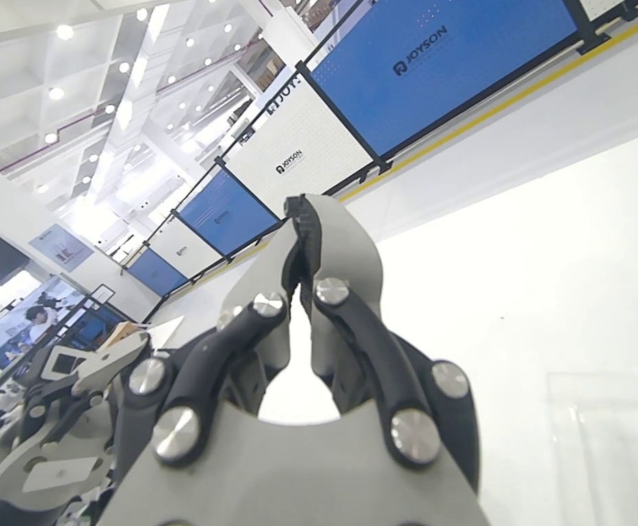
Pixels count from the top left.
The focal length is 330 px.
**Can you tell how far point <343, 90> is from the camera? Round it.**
219 centimeters.

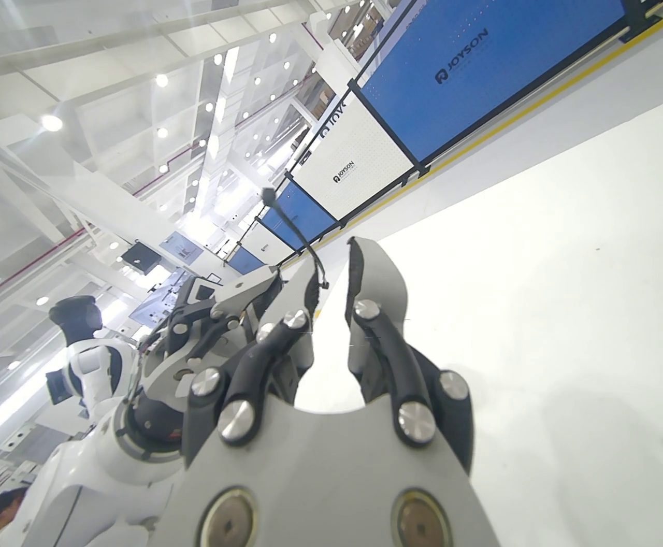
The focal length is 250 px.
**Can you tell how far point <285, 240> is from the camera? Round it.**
392 centimeters.

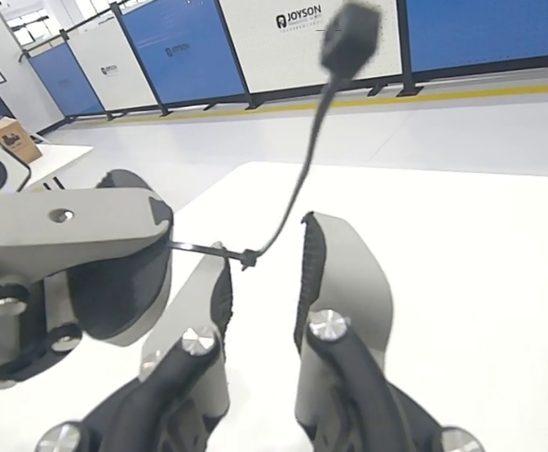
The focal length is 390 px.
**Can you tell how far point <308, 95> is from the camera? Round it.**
283 centimeters.

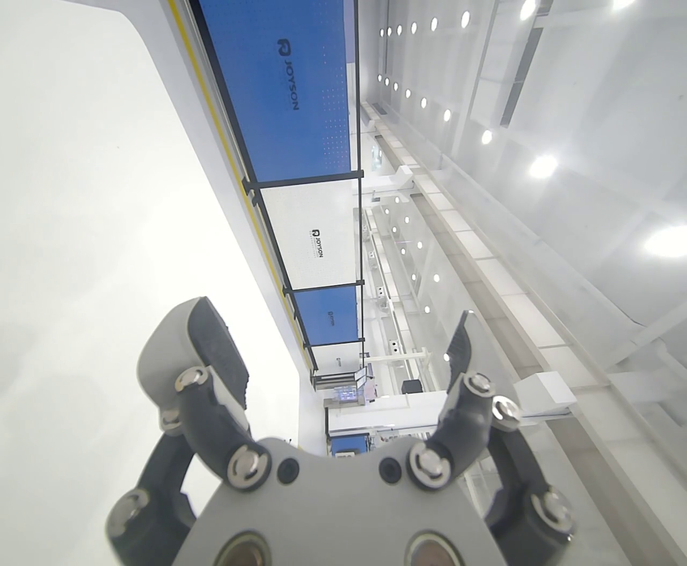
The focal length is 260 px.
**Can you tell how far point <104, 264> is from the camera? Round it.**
22 centimeters.

